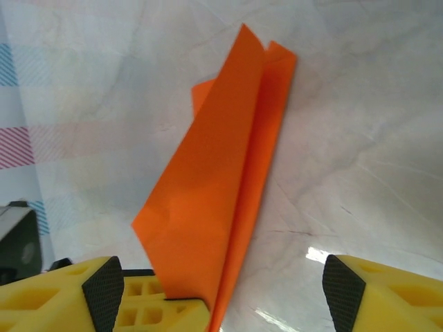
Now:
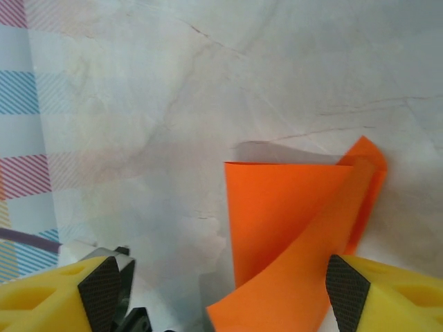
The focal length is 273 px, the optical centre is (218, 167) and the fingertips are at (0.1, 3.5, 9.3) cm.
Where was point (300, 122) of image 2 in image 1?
[229, 13]
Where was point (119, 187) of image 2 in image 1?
[96, 129]
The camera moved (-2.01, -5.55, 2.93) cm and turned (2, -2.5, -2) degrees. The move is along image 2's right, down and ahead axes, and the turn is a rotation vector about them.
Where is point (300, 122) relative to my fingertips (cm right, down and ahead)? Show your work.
In image 1: (229, 13)
Lens distortion: small
Corrected for the turn = (229, 13) rotated by (-2, 2.5, 2) degrees = (246, 26)
Disparity in y = 26 − 122 = -96 px
Pixels from centre = 26 − 167 = -141 px
Depth = (focal length × move down − pixels from centre × move ahead) / disparity = (273 × (-5.55) − (-141) × 2.93) / (-96) = (-1515.15 − (-413.13)) / (-96) = -1102.02 / (-96) = 11.5 cm
Right of the camera = (x − centre x) × depth / focal length = (300 − 218) × 11.5 / 273 = 3.5 cm
Down from the camera = (y − centre y) × depth / focal length = (122 − 167) × 11.5 / 273 = -1.9 cm
Offset = (right, down, depth) − fingertips = (3.5, -1.9, 11.5) − (0.1, 3.5, 9.3) = (3.4, -5.4, 2.2) cm
Would closing now pinch that exact spot? no
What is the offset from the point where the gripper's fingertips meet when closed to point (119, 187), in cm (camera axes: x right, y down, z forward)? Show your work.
In image 1: (96, 129)
Lens distortion: small
Corrected for the turn = (96, 129) rotated by (-2, 2.5, 2) degrees = (112, 135)
Disparity in y = 135 − 187 = -52 px
Pixels from centre = 135 − 167 = -32 px
Depth = (focal length × move down − pixels from centre × move ahead) / disparity = (273 × (-5.55) − (-32) × 2.93) / (-52) = (-1515.15 − (-93.76)) / (-52) = -1421.39 / (-52) = 27.3 cm
Right of the camera = (x − centre x) × depth / focal length = (119 − 218) × 27.3 / 273 = -9.9 cm
Down from the camera = (y − centre y) × depth / focal length = (187 − 167) × 27.3 / 273 = 2.0 cm
Offset = (right, down, depth) − fingertips = (-9.9, 2.0, 27.3) − (0.1, 3.5, 9.3) = (-10.0, -1.5, 18.0) cm
Would closing now pinch that exact spot? no
